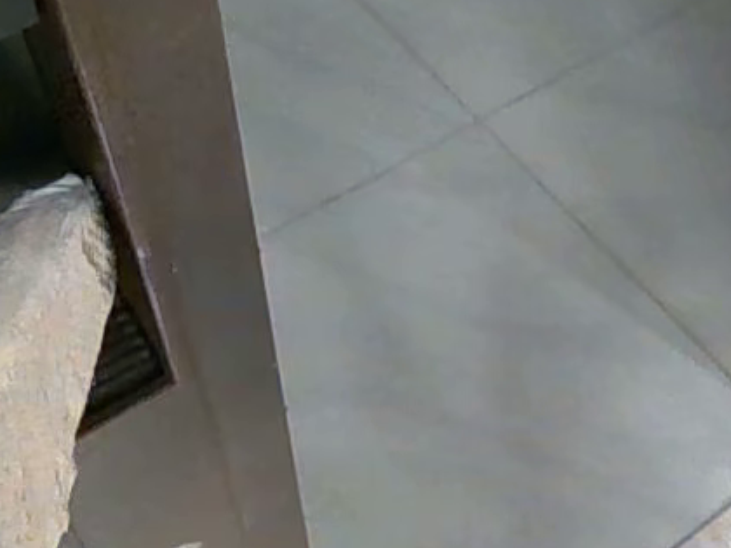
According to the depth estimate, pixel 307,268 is 1.5 m from the camera.
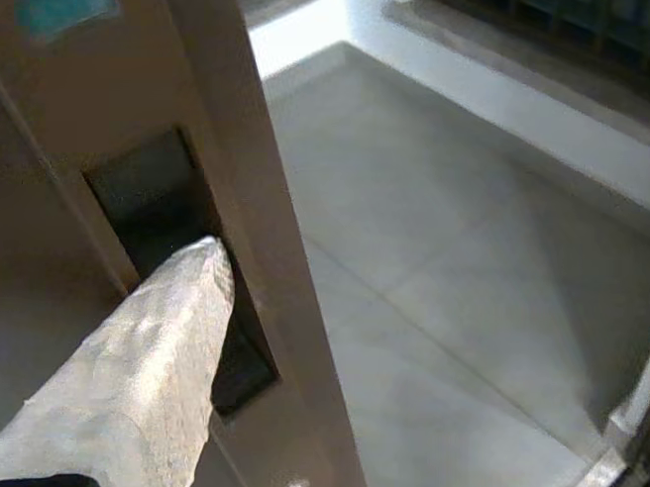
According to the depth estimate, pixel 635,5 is 1.3 m from the camera.
